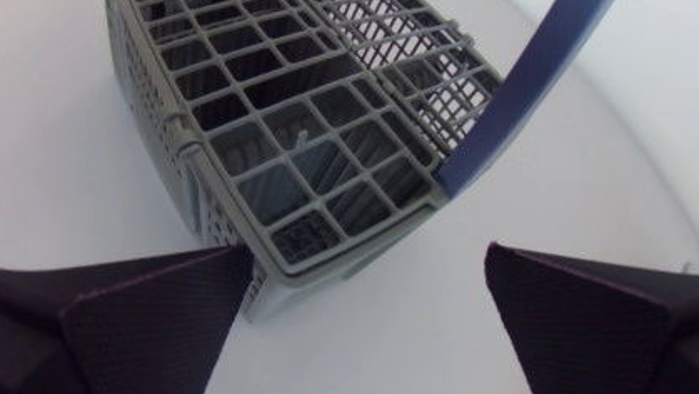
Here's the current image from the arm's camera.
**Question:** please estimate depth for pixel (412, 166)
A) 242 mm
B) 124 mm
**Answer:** B

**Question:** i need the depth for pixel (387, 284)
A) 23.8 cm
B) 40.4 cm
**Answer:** A

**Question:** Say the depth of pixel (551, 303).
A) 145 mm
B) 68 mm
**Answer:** B

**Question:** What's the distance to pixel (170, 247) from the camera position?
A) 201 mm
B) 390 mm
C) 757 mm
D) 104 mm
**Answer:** A

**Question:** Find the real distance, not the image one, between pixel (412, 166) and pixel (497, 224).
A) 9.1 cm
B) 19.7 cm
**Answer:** B

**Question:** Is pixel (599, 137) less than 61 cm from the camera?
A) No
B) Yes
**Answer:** B

